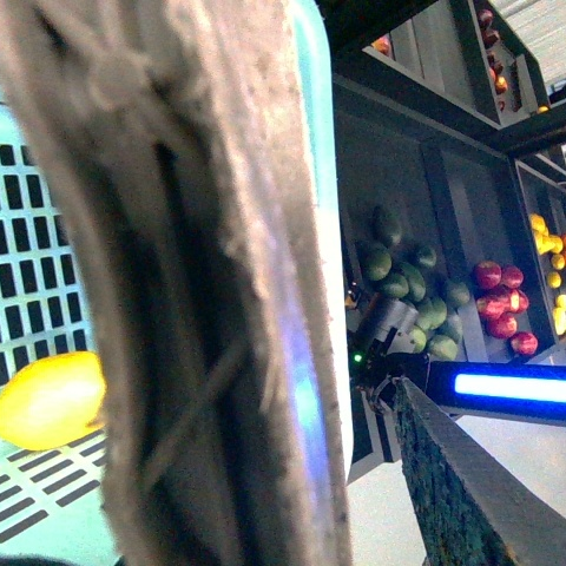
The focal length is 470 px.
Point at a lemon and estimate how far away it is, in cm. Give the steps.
Location: (46, 402)
Endpoints: (36, 361), (56, 449)
Size in the image = √((56 − 36)² + (449 − 361)²) = 90 px
True size ≈ 5.8 cm
Distance from the camera = focal length × true size / size in the image = 470 × 5.8 / 90 = 30.3 cm
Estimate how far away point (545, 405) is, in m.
0.368
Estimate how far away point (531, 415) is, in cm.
37.3
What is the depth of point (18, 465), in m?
0.293
